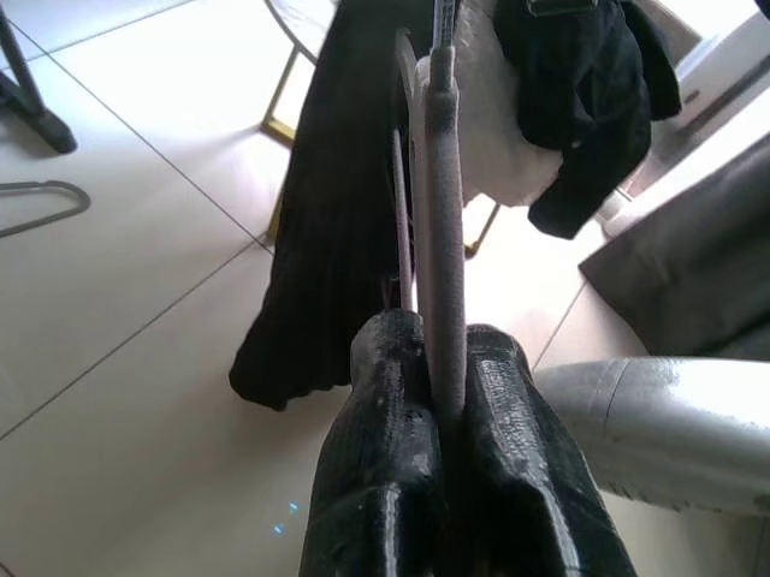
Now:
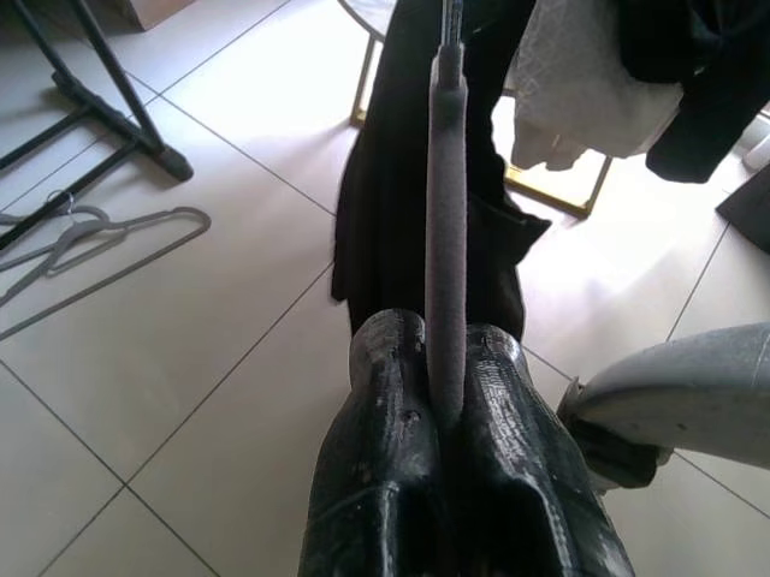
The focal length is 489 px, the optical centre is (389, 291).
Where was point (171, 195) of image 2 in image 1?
[45, 166]
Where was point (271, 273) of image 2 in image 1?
[152, 267]
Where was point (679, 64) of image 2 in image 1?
[562, 135]
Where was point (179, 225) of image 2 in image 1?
[51, 200]
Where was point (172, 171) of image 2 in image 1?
[51, 140]
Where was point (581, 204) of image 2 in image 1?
[470, 244]
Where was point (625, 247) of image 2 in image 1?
[501, 287]
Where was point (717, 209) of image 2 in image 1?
[579, 266]
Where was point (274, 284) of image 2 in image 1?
[155, 279]
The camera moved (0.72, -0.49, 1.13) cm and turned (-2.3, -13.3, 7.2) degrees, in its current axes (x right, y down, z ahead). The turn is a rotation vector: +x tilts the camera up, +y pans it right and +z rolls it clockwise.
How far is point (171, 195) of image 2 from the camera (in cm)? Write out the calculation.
Match in image 1: (45, 166)
Lens distortion: small
Corrected for the turn = (45, 166) rotated by (2.3, 13.3, -7.2) degrees = (179, 194)
Disparity in x = 179 − 171 = 8 px, too small to triangulate
Depth ≈ 89.7 cm
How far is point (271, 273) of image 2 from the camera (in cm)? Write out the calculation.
Match in image 1: (152, 267)
Lens distortion: small
Corrected for the turn = (152, 267) rotated by (2.3, 13.3, -7.2) degrees = (277, 271)
Disparity in x = 277 − 271 = 6 px, too small to triangulate
Depth ≈ 86.1 cm
